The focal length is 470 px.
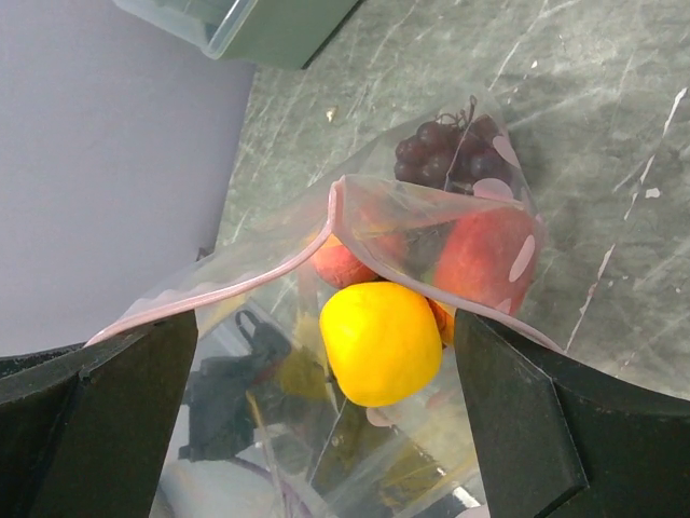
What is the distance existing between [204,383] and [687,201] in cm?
38.3

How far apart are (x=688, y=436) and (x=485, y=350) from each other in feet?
0.221

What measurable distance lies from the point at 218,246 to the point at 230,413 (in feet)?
1.060

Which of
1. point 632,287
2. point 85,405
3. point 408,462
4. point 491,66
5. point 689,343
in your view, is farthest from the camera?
point 408,462

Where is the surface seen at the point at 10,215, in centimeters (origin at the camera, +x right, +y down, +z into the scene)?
(-39.3, -5.1, 54.3)

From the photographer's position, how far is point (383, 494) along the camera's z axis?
43.1 centimetres

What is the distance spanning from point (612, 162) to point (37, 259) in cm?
62.7

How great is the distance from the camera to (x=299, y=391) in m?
0.510

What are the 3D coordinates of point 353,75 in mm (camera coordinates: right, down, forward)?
(8, -193, 488)

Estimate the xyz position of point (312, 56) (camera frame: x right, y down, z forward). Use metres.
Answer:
(-0.038, -0.234, 0.539)

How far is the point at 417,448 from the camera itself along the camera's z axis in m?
0.408

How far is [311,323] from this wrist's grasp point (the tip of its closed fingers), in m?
0.375

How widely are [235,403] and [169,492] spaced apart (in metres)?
0.474

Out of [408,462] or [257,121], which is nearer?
[408,462]

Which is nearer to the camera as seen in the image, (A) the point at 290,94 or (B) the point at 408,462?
(B) the point at 408,462

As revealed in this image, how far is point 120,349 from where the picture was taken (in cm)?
10.2

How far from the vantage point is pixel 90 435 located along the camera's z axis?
0.087 m

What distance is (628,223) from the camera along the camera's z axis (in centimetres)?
29.5

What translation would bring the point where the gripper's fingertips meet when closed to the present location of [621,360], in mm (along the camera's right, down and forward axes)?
(181, 46, 146)

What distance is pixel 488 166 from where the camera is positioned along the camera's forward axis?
0.986 ft

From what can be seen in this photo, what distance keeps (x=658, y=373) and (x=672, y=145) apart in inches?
5.43

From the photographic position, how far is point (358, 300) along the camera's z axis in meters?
0.271

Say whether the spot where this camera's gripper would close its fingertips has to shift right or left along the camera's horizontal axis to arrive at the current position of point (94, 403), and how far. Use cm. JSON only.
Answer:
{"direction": "left", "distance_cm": 4.2}

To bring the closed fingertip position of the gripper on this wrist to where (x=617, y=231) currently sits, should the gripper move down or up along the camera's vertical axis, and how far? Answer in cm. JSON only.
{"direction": "up", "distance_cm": 3.6}

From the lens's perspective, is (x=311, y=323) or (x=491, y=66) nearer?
(x=491, y=66)

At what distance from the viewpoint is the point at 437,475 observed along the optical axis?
1.288 feet

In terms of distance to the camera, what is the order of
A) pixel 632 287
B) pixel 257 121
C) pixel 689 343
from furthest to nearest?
pixel 257 121 → pixel 632 287 → pixel 689 343
